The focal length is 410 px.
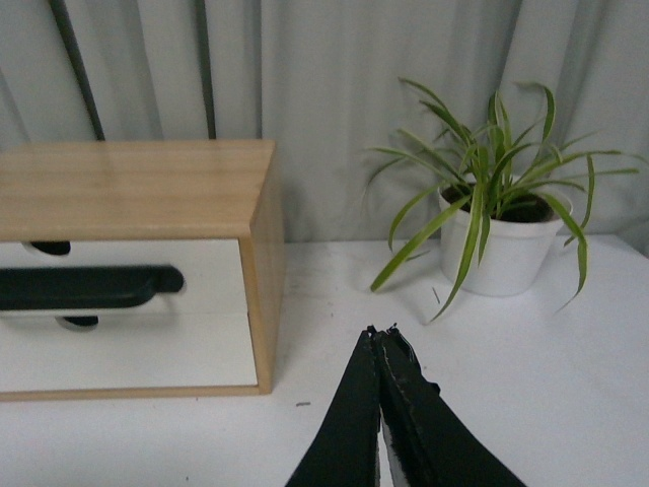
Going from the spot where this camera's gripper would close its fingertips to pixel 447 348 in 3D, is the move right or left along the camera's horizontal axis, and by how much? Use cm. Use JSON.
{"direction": "right", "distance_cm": 14.4}

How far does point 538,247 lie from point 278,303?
0.35 metres

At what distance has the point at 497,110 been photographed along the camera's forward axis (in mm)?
575

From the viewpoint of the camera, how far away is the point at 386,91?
0.58 m

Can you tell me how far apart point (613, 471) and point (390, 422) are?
41.3 cm

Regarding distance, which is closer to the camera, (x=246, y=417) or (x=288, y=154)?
(x=246, y=417)

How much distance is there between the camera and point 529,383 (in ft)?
1.48

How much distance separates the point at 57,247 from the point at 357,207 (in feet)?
1.47

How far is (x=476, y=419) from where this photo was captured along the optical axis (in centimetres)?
41.2

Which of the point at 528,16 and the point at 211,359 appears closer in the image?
the point at 211,359

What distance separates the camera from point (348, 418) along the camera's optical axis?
0.07 m

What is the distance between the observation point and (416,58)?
1.816ft

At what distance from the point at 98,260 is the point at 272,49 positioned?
0.35 meters

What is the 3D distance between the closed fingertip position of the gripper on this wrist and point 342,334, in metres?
0.43

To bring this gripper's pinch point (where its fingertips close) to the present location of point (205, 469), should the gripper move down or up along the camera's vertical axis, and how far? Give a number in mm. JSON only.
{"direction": "down", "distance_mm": 181}

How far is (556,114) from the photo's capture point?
0.60 m

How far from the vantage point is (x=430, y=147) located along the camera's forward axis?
61.5cm

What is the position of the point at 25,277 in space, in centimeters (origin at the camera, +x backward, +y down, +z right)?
(-33.7, 2.5, -25.2)

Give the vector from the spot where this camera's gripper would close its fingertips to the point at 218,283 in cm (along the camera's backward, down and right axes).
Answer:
(-25.7, 0.9, -10.2)

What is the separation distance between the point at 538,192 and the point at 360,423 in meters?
0.59

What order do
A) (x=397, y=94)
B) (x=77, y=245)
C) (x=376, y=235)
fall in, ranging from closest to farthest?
(x=77, y=245) < (x=397, y=94) < (x=376, y=235)

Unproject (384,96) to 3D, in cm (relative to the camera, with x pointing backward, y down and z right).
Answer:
(-58.1, -21.8, 8.7)

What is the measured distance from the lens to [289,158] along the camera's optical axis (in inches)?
24.71

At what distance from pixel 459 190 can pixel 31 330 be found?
54.4 centimetres

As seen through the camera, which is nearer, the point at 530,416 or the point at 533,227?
the point at 530,416

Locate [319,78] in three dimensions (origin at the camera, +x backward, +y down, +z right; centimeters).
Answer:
(-56.4, -23.8, -0.7)

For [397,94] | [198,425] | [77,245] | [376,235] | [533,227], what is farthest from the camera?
[376,235]
